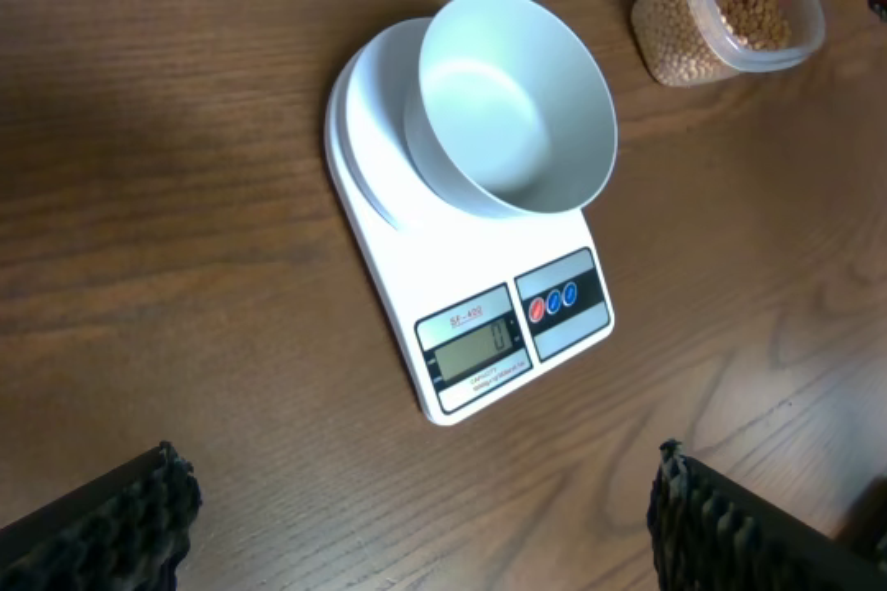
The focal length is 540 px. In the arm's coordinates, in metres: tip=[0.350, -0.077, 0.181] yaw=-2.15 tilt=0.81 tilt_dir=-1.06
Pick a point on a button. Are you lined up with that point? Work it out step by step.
Button: at (539, 302)
Going straight down, the gripper lands at: (255, 447)
Gap right in the picture ≈ 0.160 m
Gap up in the picture ≈ 0.087 m
Picture right, in the arm's axes = (cos(yaw), sin(yaw)) = (cos(-2.15), sin(-2.15)) = (-0.547, -0.837)
Picture up, in the arm's axes = (-sin(yaw), cos(yaw)) = (0.837, -0.547)
Move = gap right × picture right + gap up × picture up = 0.160 × (-0.547, -0.837) + 0.087 × (0.837, -0.547) = (-0.015, -0.182) m
New position = tip + move = (0.350, -0.077) + (-0.015, -0.182) = (0.335, -0.259) m
Distance to move = √((-0.015)² + (-0.182)²) = 0.183 m
Lined up (within 0.02 m)? 0.183 ≥ 0.02, so no
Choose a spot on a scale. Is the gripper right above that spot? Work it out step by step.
Scale: at (491, 284)
Going straight down, the gripper lands at: (255, 447)
Gap right in the picture ≈ 0.123 m
Gap up in the picture ≈ 0.093 m
Picture right, in the arm's axes = (cos(yaw), sin(yaw)) = (cos(-2.15), sin(-2.15)) = (-0.547, -0.837)
Picture up, in the arm's axes = (-sin(yaw), cos(yaw)) = (0.837, -0.547)
Move = gap right × picture right + gap up × picture up = 0.123 × (-0.547, -0.837) + 0.093 × (0.837, -0.547) = (0.011, -0.154) m
New position = tip + move = (0.350, -0.077) + (0.011, -0.154) = (0.361, -0.231) m
Distance to move = √(0.011² + (-0.154)²) = 0.154 m
Lined up (within 0.02 m)? 0.154 ≥ 0.02, so no
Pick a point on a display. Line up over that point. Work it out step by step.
Display: at (483, 343)
Going straight down, the gripper lands at: (255, 447)
Gap right in the picture ≈ 0.120 m
Gap up in the picture ≈ 0.058 m
Picture right, in the arm's axes = (cos(yaw), sin(yaw)) = (cos(-2.15), sin(-2.15)) = (-0.547, -0.837)
Picture up, in the arm's axes = (-sin(yaw), cos(yaw)) = (0.837, -0.547)
Move = gap right × picture right + gap up × picture up = 0.120 × (-0.547, -0.837) + 0.058 × (0.837, -0.547) = (-0.017, -0.132) m
New position = tip + move = (0.350, -0.077) + (-0.017, -0.132) = (0.333, -0.209) m
Distance to move = √((-0.017)² + (-0.132)²) = 0.133 m
Lined up already (within 0.02 m)? 0.133 ≥ 0.02, so no
